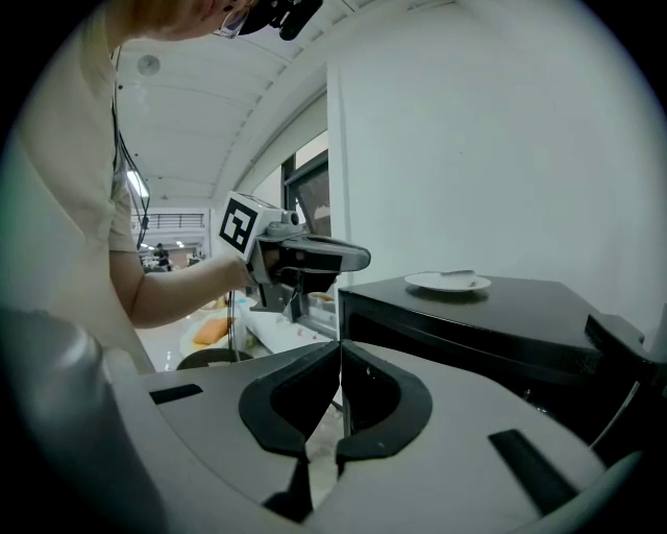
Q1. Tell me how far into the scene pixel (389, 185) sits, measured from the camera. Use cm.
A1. 54.6 cm

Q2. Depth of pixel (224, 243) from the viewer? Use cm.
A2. 16.8 cm

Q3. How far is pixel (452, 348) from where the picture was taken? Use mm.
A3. 123 mm

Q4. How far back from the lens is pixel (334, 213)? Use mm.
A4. 719 mm

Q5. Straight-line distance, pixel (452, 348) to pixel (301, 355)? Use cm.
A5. 14.0 cm

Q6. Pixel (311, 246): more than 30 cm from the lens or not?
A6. no

